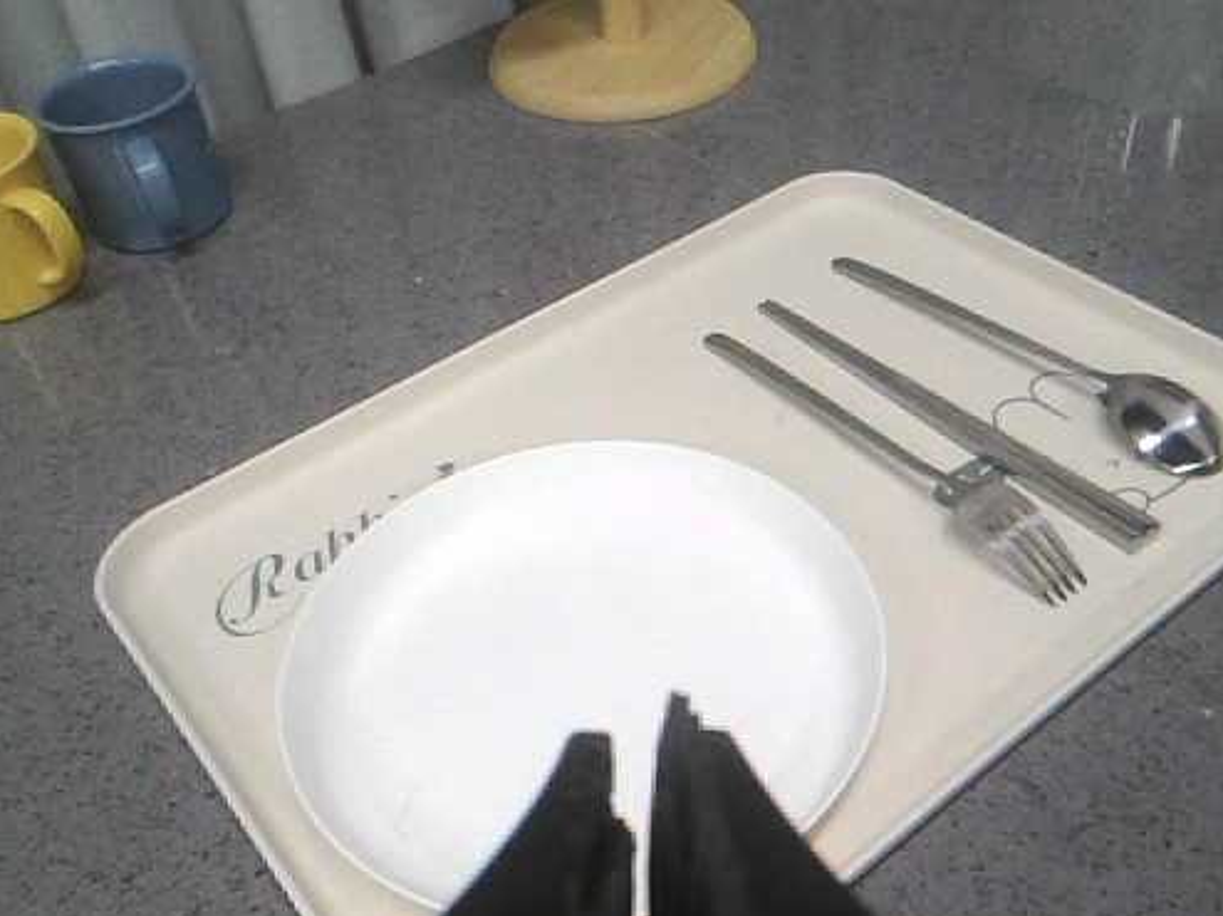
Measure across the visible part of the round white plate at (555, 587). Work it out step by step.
Actual span ≈ 17.9 cm
Edges: (283, 667), (882, 681)
Apparent span = √((882 - 283)² + (681 - 667)²) = 599 px
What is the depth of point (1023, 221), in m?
0.540
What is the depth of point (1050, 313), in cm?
49.1
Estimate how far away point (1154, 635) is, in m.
0.378
